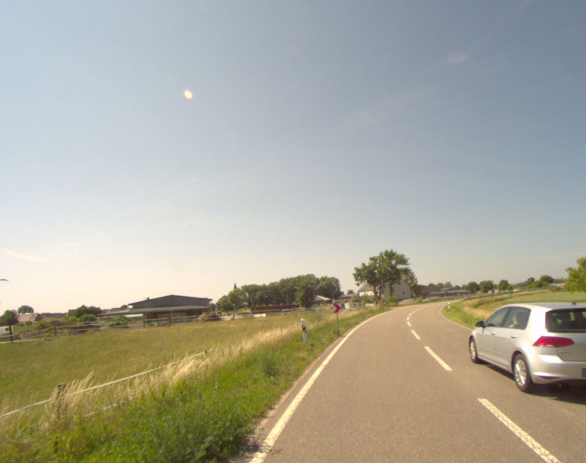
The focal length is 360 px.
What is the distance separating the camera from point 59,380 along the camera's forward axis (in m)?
16.5

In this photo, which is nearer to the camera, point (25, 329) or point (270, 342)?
point (270, 342)

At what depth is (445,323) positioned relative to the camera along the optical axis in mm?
19936

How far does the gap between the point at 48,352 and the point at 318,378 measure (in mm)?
33418

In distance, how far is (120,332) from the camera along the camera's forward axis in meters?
52.7

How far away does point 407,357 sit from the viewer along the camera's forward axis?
29.6ft

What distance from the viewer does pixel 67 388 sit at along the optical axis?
14.4 meters

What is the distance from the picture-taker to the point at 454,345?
10.8 metres

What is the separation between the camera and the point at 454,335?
13875 millimetres

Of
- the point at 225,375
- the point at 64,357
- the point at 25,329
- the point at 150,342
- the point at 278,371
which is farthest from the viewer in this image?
the point at 25,329

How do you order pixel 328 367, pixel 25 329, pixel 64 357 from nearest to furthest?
pixel 328 367, pixel 64 357, pixel 25 329

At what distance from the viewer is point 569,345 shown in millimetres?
4012

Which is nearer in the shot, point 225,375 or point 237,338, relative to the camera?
point 225,375

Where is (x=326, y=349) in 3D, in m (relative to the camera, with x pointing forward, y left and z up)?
(11.32, -1.15, -3.85)

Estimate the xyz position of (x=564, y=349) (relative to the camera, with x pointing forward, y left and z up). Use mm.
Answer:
(3996, -3583, -1498)

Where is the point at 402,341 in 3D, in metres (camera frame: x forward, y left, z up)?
(12.24, -4.06, -4.00)

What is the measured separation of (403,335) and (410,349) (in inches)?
165

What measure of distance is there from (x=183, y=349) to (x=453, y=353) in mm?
20044

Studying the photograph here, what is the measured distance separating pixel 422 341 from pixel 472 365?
4.53 m

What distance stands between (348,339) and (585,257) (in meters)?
43.7

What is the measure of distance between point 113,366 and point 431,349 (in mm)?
16990

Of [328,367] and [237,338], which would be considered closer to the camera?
[328,367]

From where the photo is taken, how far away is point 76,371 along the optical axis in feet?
63.4
